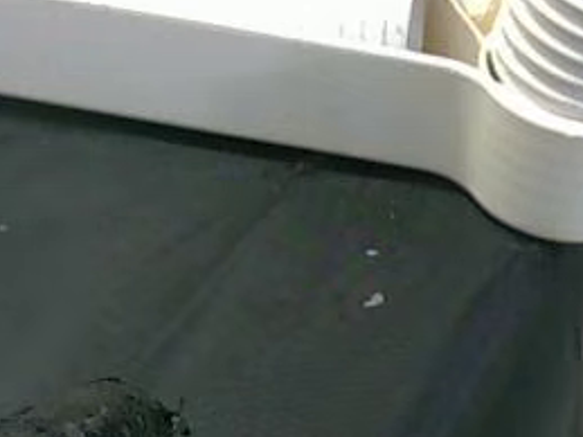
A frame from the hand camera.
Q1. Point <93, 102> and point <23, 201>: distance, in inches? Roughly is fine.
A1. 2

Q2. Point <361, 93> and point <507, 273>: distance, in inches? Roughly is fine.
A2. 3

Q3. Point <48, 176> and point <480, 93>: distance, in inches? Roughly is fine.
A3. 5

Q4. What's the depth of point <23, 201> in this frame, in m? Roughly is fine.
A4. 0.26

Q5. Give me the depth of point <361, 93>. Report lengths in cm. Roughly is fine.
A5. 27

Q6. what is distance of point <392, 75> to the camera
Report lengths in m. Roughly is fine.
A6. 0.26

